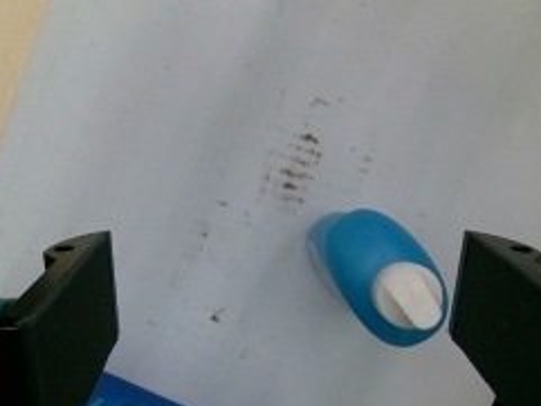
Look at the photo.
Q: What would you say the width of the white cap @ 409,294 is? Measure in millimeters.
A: about 31 mm
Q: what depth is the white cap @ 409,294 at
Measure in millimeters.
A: about 237 mm
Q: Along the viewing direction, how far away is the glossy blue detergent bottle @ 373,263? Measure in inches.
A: about 10.2 in
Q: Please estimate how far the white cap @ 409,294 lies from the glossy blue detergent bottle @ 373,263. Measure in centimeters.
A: about 2.9 cm
